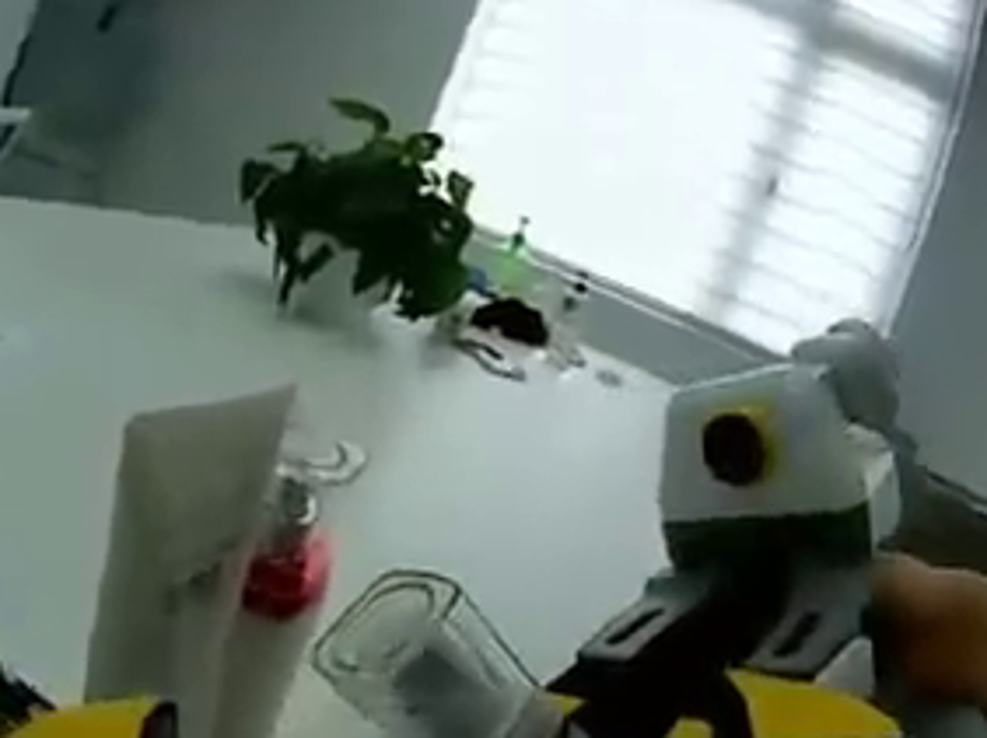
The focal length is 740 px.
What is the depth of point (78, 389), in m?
0.554
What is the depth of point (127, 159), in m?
2.972
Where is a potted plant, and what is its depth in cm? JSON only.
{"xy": [365, 229], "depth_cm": 104.2}
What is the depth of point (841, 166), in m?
2.177
